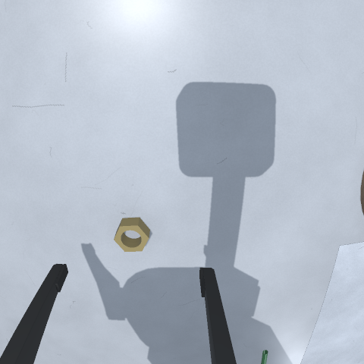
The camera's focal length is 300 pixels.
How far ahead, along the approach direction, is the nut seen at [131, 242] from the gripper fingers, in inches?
1.1 inches more.
